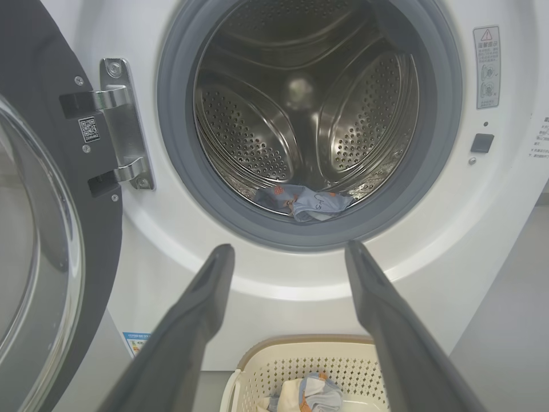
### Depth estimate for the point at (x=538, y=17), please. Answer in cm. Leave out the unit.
23.7

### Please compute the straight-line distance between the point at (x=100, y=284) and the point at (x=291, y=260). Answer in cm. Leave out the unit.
23.1

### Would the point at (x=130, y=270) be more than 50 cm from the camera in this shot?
no

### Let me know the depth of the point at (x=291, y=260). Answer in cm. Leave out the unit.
40.4

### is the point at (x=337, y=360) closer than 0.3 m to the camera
no

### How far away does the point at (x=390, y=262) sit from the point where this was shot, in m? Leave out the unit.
0.394

